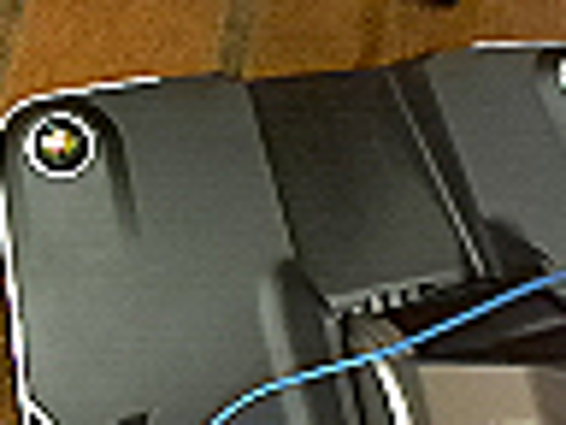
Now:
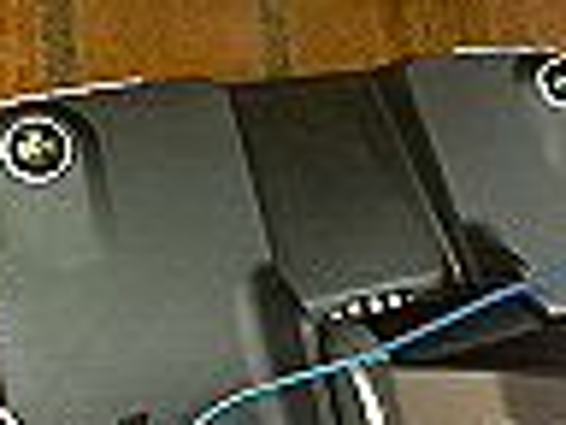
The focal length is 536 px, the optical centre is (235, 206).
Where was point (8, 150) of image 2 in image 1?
moved
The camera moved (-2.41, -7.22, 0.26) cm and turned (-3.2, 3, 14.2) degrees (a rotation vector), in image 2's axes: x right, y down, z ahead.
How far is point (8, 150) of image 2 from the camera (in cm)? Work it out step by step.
Same point in image 1: it moved, so can't triangulate
Estimated depth ≈ 42.9 cm
